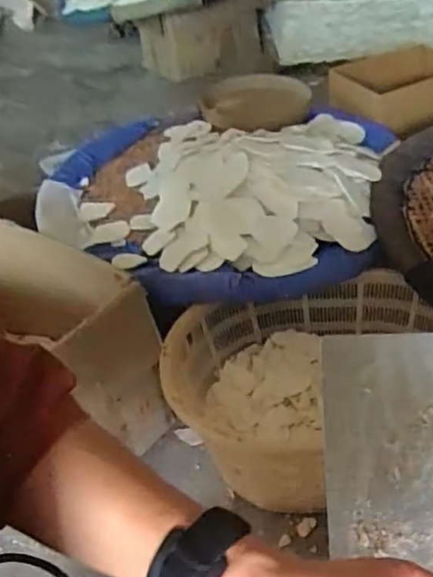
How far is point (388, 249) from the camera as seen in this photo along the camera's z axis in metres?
1.187

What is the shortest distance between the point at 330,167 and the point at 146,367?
56.4cm

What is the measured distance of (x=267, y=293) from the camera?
1.179 meters

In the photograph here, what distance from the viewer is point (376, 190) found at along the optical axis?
4.296 feet

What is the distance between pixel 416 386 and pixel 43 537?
1.150ft

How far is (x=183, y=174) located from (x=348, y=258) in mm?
483

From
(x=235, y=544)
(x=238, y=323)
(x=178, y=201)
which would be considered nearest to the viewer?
(x=235, y=544)

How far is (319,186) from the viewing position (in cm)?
126.2

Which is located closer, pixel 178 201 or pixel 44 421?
pixel 44 421

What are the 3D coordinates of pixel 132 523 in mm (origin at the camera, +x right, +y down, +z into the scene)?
(-45, 125, 310)

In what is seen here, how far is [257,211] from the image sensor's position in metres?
1.242

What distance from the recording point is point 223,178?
1.333 m

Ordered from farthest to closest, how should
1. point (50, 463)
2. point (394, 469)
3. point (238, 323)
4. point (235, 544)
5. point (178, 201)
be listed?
point (178, 201) > point (238, 323) > point (394, 469) > point (50, 463) > point (235, 544)

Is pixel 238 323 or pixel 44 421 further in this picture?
pixel 238 323

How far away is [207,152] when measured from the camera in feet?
4.965

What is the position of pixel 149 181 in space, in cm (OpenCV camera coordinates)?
(-14.8, -23.9, 155.4)

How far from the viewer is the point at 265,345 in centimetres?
123.5

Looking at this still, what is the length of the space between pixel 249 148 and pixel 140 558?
1.121m

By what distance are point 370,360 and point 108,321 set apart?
2.235 feet

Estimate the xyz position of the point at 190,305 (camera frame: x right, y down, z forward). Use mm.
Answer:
(-44, 38, 1182)

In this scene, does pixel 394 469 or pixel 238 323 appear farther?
pixel 238 323

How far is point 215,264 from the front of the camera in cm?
122.9

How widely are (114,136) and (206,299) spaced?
933 millimetres
